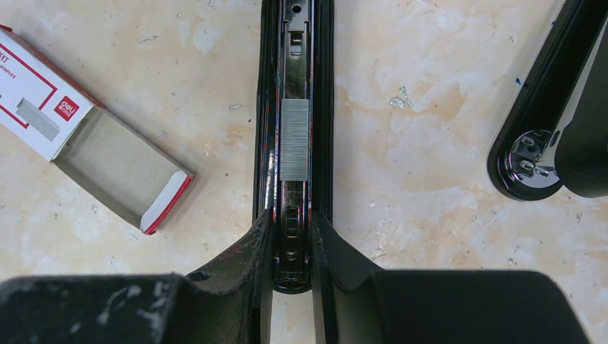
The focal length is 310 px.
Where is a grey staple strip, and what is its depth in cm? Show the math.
Pixel: (294, 107)
Edges: (293, 180), (295, 98)
Size in the image = √((295 − 293)² + (180 − 98)²) = 82 px
True size ≈ 3.4 cm
Depth = focal length × true size ÷ size in the image = 310 × 3.4 ÷ 82 = 12.9 cm
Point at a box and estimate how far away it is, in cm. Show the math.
Pixel: (54, 115)
Edges: (51, 161), (99, 102)
Size in the image = √((99 − 51)² + (161 − 102)²) = 76 px
True size ≈ 4.0 cm
Depth = focal length × true size ÷ size in the image = 310 × 4.0 ÷ 76 = 16.3 cm
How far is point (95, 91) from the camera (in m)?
0.170
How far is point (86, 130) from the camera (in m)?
0.166
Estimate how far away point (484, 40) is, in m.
0.161
